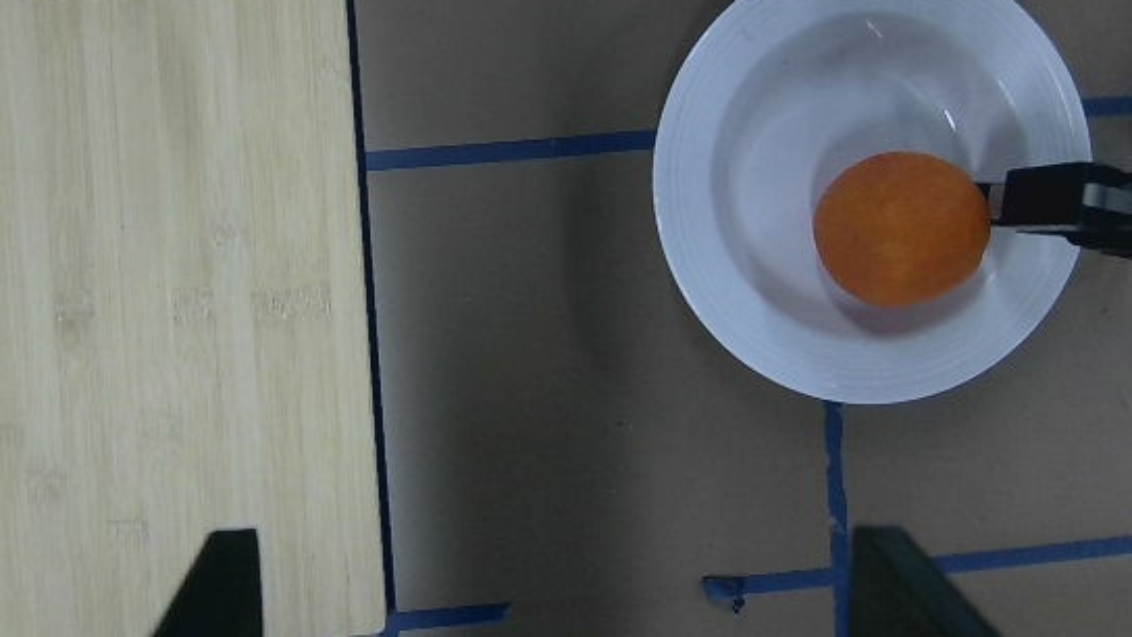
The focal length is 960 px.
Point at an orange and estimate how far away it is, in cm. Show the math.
Position in the image: (904, 219)
Edge pixels: (902, 153), (902, 304)
Size in pixels = 304 - 153 = 151 px
Physical size ≈ 7.2 cm
Distance = focal length * physical size / size in pixels = 960 * 7.2 / 151 = 45.8 cm
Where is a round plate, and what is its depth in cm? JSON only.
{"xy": [856, 57], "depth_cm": 49.1}
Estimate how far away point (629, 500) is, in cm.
50.5
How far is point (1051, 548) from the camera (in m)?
0.522
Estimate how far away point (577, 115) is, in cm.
49.6
